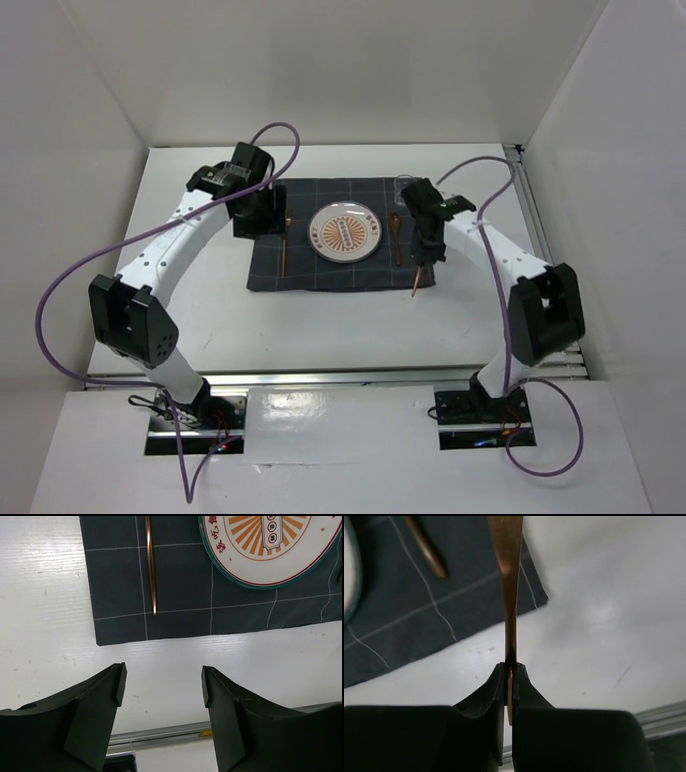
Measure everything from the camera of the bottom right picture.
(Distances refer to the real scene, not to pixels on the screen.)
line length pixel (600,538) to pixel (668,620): 4.6 inches
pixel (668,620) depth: 8.8 inches
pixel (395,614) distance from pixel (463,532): 4.3 inches
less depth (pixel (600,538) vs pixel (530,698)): pixel (530,698)
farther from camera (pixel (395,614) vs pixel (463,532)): pixel (395,614)
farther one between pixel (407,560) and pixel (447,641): pixel (447,641)
